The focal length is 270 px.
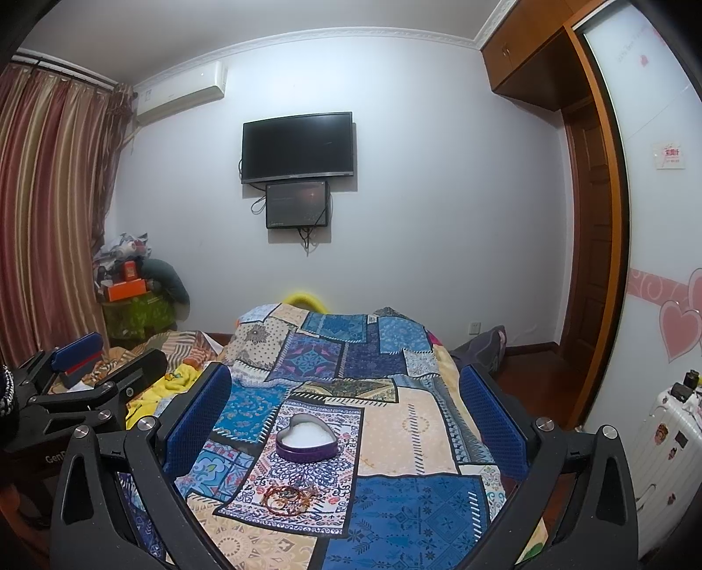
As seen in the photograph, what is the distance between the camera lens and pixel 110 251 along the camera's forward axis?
1.452m

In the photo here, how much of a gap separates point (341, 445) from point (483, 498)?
0.263 m

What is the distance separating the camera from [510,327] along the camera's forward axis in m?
1.774

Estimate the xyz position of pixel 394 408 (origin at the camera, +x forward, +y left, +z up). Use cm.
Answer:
(53.4, -11.2, -25.3)

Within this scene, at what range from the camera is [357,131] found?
1.545 metres

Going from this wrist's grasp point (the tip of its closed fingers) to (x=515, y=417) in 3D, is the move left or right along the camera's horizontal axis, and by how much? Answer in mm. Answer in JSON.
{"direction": "right", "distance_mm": 58}

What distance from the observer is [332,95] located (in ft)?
4.905

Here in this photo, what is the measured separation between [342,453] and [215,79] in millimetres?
2214

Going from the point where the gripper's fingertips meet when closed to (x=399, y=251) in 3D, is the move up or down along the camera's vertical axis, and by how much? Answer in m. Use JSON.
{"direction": "up", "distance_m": 0.283}

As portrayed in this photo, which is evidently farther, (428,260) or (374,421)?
(428,260)

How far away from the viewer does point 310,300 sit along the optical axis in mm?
1768

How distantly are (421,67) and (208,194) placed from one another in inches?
70.84

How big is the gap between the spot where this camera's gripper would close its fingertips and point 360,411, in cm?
44.9

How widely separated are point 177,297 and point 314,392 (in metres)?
1.639

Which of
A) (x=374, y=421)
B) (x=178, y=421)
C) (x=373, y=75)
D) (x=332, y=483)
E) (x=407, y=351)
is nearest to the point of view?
(x=178, y=421)

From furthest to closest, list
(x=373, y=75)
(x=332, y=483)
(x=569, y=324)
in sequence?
1. (x=569, y=324)
2. (x=373, y=75)
3. (x=332, y=483)

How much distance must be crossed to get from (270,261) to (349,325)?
2.912ft

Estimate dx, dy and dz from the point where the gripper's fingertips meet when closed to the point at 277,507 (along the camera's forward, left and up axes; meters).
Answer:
(0.144, 0.088, -0.259)

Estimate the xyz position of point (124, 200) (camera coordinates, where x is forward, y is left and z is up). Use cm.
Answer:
(171.1, 190.9, 78.5)

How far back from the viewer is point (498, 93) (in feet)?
4.544

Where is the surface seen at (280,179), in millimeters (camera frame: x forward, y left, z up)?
(1590, 391, 697)

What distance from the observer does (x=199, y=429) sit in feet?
0.259

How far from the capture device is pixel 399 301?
1770mm

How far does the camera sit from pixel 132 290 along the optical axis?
1.358 m

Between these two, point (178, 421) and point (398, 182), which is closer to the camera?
point (178, 421)

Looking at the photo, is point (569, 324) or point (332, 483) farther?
point (569, 324)

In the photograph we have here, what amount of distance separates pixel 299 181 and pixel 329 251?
19.16 inches
